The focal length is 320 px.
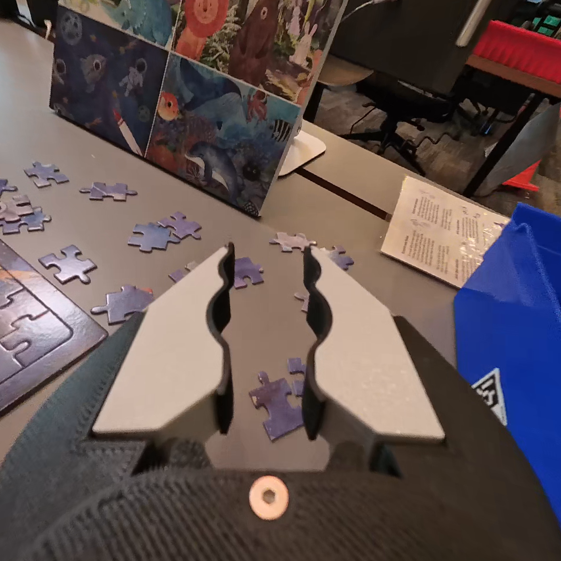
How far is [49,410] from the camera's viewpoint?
0.214 feet

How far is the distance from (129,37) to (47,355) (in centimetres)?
32.6

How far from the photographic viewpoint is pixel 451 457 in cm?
6.0

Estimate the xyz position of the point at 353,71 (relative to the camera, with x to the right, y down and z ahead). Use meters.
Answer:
(0.068, -0.199, 0.304)

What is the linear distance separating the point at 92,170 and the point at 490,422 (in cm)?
38.0

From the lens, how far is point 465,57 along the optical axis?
0.27 m

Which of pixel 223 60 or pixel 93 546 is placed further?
pixel 223 60

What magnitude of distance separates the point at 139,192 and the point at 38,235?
10.0cm

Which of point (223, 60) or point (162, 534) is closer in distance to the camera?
point (162, 534)

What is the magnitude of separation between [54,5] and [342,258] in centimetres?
71.2

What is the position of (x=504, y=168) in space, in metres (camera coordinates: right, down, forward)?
(1.209, -0.606, 1.770)

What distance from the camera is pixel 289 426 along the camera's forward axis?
7.82 inches

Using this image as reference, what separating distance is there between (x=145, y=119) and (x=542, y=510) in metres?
0.41

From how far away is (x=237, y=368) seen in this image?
0.22 metres

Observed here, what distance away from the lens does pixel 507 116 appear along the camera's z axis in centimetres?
351.7

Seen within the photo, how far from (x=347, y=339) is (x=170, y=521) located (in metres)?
0.06

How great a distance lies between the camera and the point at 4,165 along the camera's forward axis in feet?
0.97

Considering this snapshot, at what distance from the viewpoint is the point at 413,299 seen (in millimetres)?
307

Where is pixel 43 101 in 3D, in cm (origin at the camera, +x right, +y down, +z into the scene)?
(-30.3, -22.8, 39.5)

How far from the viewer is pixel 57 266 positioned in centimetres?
23.6
